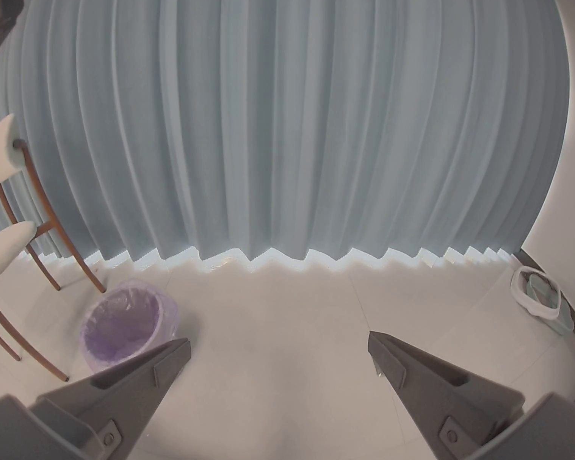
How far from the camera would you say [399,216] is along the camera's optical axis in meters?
0.826

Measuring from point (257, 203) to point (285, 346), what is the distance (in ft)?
1.718

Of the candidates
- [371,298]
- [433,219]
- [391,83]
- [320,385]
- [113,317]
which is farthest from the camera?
[433,219]

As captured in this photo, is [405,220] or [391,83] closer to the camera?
[391,83]

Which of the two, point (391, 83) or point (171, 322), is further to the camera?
point (391, 83)

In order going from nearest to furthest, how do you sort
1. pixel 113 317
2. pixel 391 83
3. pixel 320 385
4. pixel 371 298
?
pixel 113 317, pixel 320 385, pixel 391 83, pixel 371 298

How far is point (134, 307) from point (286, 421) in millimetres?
493

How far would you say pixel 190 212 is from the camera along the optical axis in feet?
2.319

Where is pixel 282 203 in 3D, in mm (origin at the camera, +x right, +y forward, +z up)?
(-21, 792, 109)

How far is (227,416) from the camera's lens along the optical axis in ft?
1.192

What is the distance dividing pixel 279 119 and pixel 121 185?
2.223 feet

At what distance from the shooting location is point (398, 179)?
29.11 inches

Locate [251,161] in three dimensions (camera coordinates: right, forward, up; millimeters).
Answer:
(-121, 642, 232)

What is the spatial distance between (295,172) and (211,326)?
617 mm

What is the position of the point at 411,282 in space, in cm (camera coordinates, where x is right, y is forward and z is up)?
(59.4, 82.3, -24.2)

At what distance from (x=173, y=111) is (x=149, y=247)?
0.649 m

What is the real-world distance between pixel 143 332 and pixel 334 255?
2.593ft

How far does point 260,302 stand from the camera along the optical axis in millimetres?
706

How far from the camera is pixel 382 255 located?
2.992ft

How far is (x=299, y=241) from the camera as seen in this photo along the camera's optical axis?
837 mm

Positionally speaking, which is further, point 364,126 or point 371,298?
point 371,298

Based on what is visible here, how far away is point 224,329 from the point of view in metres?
0.595

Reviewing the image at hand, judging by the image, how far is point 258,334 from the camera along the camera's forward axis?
590 mm
